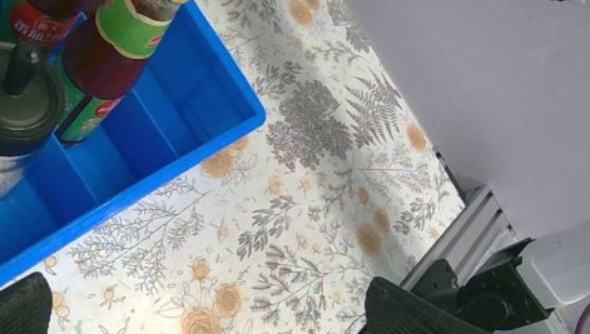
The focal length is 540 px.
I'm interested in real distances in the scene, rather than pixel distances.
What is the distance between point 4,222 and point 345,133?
428 millimetres

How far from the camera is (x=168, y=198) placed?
46.8 centimetres

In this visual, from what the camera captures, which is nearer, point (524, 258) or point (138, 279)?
point (138, 279)

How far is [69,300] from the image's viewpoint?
0.372m

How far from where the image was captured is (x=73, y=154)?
417mm

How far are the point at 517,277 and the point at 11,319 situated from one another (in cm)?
50.3

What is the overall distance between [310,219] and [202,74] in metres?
0.201

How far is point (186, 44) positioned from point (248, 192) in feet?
0.510

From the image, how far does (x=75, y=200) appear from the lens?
359 mm

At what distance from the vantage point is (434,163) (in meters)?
0.802

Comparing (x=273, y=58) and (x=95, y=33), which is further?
(x=273, y=58)

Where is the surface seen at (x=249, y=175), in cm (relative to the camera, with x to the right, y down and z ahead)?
(-4.7, 0.9, 54.8)

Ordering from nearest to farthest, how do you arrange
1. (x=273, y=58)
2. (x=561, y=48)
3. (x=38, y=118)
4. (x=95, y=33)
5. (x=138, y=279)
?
(x=38, y=118)
(x=95, y=33)
(x=138, y=279)
(x=273, y=58)
(x=561, y=48)

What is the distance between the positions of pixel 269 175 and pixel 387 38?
15.66 inches

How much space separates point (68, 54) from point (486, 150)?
67.7 centimetres

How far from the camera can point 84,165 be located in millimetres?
420

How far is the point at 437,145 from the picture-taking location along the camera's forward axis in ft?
2.926

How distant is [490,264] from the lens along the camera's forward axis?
56.3 centimetres

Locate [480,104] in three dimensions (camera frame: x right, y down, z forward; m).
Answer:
(0.265, -0.089, 0.838)

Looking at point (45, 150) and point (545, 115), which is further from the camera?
point (545, 115)

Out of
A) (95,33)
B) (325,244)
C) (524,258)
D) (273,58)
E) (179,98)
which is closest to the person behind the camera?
(95,33)

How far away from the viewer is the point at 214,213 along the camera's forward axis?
49.7 cm

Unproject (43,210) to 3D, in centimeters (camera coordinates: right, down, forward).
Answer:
(-18.9, 3.2, 38.1)
